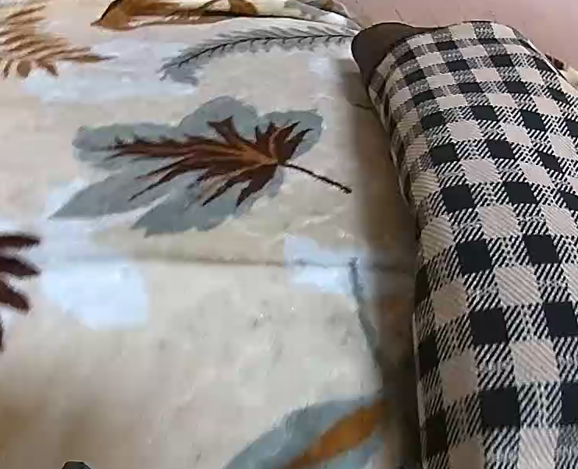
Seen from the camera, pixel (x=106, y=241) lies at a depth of 20 centimeters.
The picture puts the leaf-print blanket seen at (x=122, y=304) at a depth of 18 centimeters.
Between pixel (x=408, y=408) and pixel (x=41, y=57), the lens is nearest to pixel (x=408, y=408).
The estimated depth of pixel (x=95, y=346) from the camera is 16 centimeters.
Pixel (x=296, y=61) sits 38 centimeters from the camera.
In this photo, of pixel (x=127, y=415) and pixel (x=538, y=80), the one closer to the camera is pixel (x=127, y=415).
